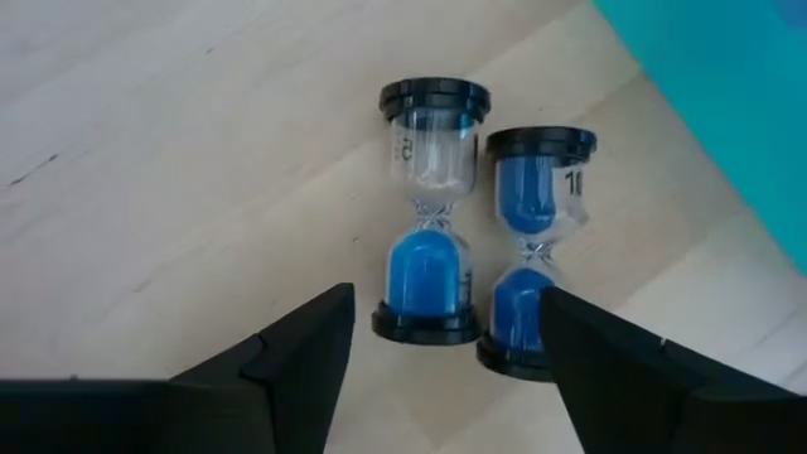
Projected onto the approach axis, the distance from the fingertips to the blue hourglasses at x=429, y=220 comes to 71 millimeters.
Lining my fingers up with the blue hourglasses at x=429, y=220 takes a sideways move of 1 millimeter left.
